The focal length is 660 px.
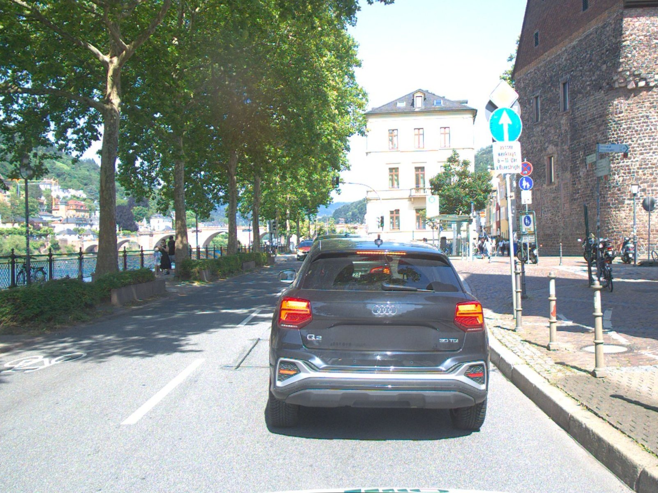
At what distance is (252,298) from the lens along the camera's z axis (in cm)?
1764

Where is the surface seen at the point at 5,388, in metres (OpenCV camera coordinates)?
(-3.58, 1.50, 7.55)

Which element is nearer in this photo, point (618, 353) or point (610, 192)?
point (618, 353)

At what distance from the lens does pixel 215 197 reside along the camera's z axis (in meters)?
48.0

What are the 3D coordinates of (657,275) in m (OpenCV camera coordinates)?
(10.66, 0.91, 21.08)

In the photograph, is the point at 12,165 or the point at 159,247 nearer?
the point at 12,165

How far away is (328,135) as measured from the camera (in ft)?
123

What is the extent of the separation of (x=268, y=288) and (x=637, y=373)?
16.2m

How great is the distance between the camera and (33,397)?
702 cm

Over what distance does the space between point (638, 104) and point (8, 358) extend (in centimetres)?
3758

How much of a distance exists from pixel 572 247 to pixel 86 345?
3953cm

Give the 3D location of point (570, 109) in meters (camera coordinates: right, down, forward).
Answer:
(16.57, -8.95, 44.77)

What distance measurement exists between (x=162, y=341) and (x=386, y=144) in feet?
197

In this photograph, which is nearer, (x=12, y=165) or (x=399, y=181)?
(x=12, y=165)

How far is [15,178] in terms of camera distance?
22307 mm

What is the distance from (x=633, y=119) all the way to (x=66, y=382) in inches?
1501

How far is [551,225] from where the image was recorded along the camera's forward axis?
4820 centimetres

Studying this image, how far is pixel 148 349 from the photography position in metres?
9.83

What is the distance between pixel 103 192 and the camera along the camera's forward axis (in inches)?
748

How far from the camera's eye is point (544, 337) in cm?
876

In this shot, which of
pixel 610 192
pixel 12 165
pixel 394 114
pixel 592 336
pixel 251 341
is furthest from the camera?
pixel 394 114

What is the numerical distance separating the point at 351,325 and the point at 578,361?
3483 mm

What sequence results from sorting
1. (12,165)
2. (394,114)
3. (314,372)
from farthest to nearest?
1. (394,114)
2. (12,165)
3. (314,372)
